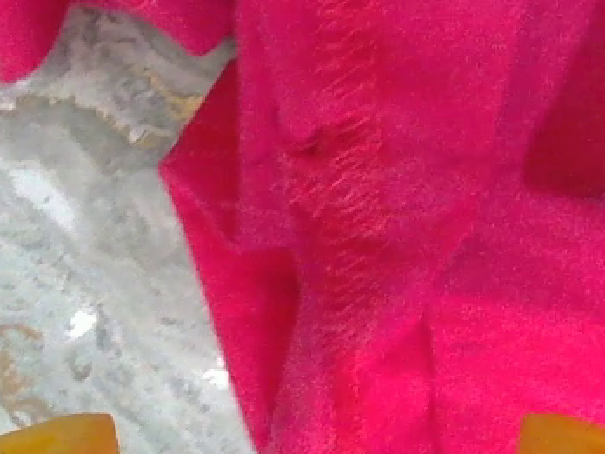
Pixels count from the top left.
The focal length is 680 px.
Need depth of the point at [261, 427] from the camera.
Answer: I'd say 13.6 cm.
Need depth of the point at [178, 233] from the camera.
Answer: I'd say 13.9 cm.
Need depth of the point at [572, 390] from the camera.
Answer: I'd say 13.4 cm.
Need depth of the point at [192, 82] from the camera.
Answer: I'd say 13.1 cm.
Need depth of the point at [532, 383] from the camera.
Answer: I'd say 13.4 cm.
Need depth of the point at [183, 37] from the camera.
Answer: I'd say 11.1 cm.
